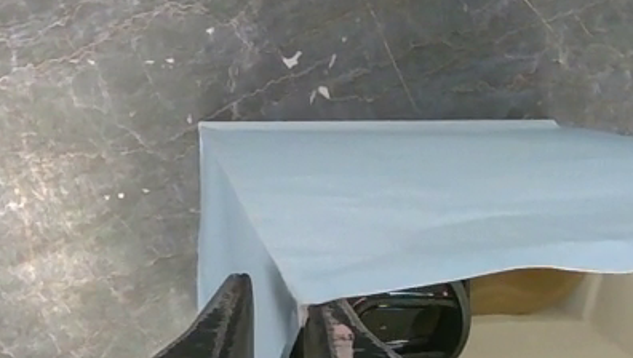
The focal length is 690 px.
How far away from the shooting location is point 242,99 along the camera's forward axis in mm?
378

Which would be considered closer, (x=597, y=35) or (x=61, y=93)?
(x=61, y=93)

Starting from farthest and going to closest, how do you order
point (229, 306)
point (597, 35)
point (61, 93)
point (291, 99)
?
point (597, 35) > point (291, 99) > point (61, 93) > point (229, 306)

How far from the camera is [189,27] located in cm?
36.4

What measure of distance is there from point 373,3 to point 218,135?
115mm

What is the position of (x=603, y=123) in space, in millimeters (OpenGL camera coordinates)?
(173, 33, -428)

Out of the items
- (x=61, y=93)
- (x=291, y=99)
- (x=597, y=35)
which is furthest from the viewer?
(x=597, y=35)

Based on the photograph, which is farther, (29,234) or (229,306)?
(29,234)

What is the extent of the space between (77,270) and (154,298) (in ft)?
0.15

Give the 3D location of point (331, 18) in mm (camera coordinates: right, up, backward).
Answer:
(8, 87, -380)

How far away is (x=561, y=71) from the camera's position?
16.36 inches

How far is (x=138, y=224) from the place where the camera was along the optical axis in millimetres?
379

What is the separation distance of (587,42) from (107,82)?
27.6 cm

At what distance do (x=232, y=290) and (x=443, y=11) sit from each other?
29.7 centimetres

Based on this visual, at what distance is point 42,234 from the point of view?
1.208 feet

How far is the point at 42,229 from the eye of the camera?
0.37 metres

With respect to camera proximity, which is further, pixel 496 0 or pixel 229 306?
pixel 496 0

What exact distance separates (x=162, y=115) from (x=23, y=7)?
0.09 m

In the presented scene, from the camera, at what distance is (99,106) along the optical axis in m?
0.36

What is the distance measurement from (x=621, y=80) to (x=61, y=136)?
0.33 meters

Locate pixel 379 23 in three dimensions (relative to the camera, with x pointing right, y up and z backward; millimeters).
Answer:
(34, 86, -386)

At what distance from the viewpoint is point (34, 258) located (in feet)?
1.21

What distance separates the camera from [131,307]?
0.39m
